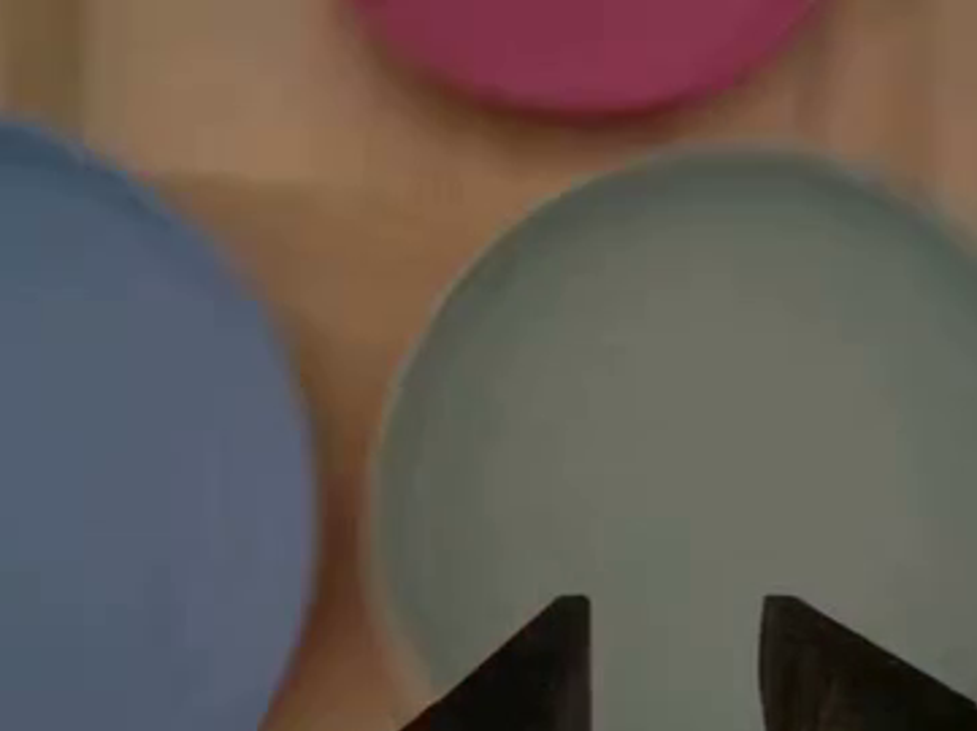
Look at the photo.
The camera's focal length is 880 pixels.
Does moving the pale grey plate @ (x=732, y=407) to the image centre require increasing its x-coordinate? no
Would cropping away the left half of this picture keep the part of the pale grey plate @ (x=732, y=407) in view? yes
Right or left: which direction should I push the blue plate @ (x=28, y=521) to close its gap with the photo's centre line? right
